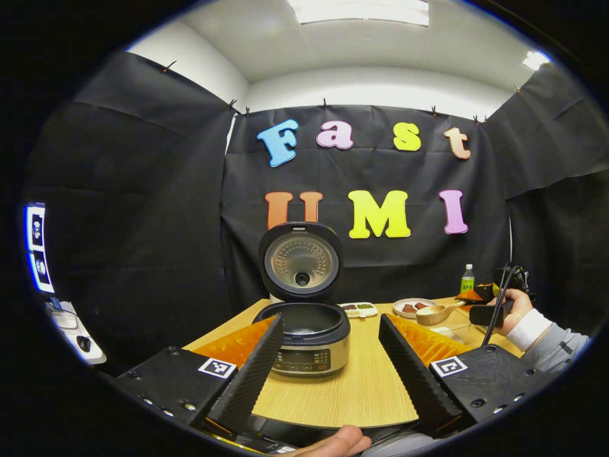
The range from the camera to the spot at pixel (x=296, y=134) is 44.7 in.
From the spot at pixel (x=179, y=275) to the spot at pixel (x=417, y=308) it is 42.5 in.
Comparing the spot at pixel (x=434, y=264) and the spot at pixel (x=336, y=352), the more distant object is the spot at pixel (x=434, y=264).
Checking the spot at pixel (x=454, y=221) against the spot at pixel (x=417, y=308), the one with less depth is the spot at pixel (x=417, y=308).
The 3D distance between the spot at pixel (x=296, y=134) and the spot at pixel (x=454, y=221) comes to 43.6 in.
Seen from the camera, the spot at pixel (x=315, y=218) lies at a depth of 41.6 in.
